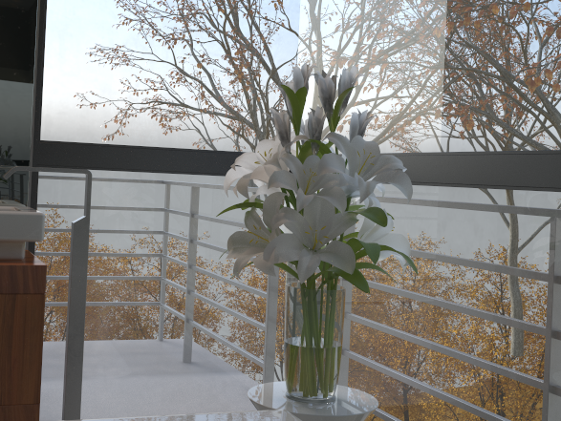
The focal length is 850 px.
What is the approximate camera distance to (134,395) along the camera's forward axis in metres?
7.82

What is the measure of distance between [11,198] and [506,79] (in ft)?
36.1

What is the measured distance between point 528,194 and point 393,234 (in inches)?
77.6

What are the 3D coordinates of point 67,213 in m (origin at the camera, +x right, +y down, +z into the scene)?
(-1.34, 0.02, 5.24)

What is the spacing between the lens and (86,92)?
17.5 feet

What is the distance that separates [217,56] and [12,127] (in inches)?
120

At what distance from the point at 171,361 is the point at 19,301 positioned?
634 centimetres

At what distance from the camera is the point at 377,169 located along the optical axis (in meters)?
1.93

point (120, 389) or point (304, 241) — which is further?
point (120, 389)

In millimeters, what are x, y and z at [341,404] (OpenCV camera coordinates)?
(138, 443, 1983)

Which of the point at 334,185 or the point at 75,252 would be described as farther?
the point at 75,252

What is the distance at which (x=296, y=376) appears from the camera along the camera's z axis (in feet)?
6.47

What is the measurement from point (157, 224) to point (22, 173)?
105 inches

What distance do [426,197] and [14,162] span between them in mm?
2342

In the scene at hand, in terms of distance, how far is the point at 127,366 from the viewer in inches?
326

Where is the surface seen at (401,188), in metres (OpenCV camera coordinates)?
(0.26, -0.05, 1.87)

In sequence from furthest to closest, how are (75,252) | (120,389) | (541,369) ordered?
(541,369) > (120,389) > (75,252)

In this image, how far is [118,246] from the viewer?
539 centimetres

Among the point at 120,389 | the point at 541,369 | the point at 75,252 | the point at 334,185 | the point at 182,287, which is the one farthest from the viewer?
the point at 541,369

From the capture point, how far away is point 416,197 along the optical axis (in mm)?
4526

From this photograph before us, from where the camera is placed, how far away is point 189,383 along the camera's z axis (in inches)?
325

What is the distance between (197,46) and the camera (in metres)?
5.80
